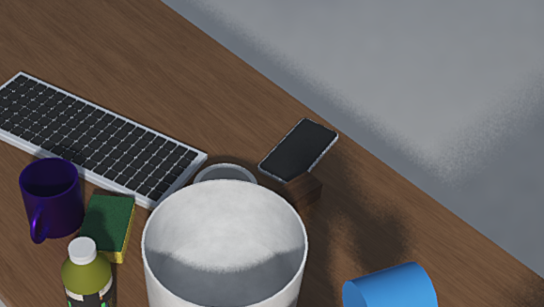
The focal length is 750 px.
what depth is the bottle located at (88, 285) at
(Unit: meters) No need to be exact.
=> 0.88
Now find how far the sponge located at (109, 224) is from the mug located at (53, 209). (Unit: meters) No need to be exact.
=> 0.08
Camera-wise, the spot at pixel (464, 92) or the pot located at (223, 269), which is closer?
=> pot located at (223, 269)
depth of the sponge located at (109, 224)
(Unit: meters) No need to be exact.
=> 1.02
How far is the mug located at (53, 209) from where the picture was taken in meters? No need to be exact.
=> 1.00
How far back from the lens is the spot at pixel (178, 157) in meters? No need to be exact.
=> 1.14
